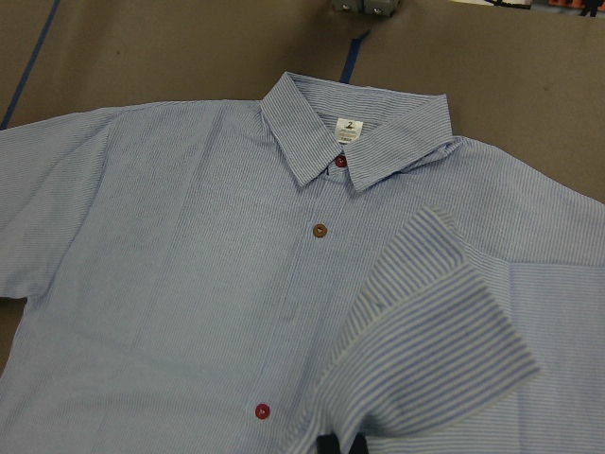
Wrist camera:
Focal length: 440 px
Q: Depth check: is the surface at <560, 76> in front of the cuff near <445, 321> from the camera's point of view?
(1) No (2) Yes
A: 1
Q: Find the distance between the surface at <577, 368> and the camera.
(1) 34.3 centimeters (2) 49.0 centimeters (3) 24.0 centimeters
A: 1
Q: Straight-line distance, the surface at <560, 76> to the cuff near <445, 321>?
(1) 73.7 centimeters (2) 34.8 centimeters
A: 2
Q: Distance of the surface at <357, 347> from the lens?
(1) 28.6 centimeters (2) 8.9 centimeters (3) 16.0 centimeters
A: 3
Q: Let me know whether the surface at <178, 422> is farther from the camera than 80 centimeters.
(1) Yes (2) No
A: 2
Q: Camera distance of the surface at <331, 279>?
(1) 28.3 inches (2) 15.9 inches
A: 2
